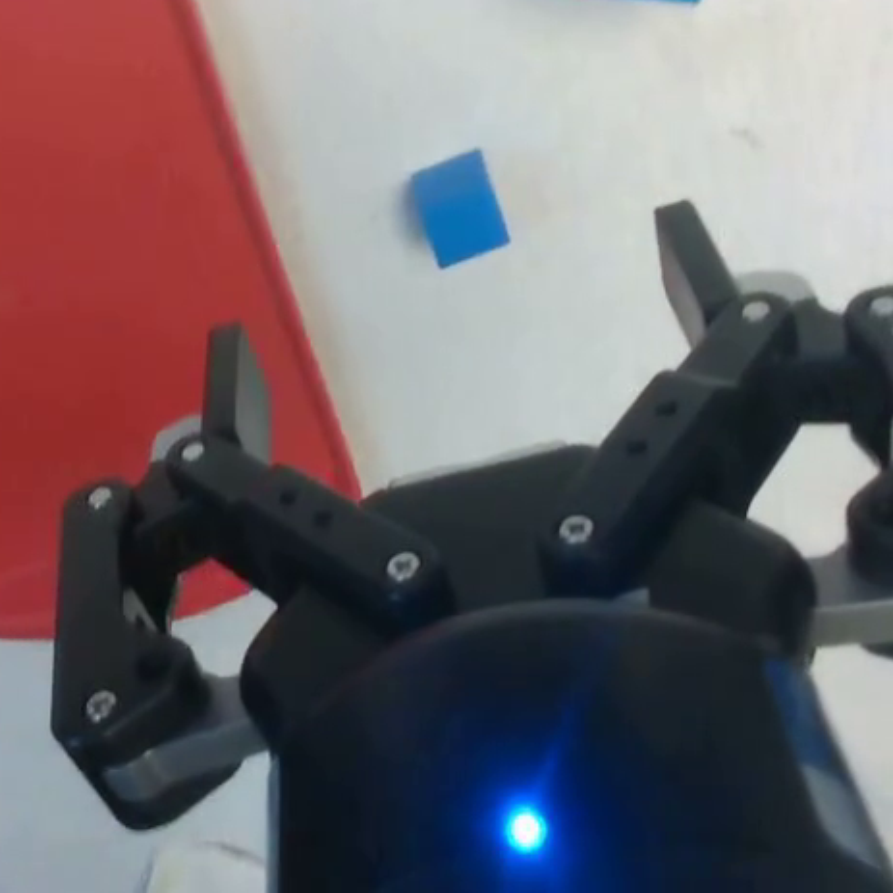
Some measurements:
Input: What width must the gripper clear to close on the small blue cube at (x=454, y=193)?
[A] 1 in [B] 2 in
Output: A
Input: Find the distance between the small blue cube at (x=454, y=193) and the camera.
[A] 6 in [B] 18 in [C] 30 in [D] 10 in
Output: B
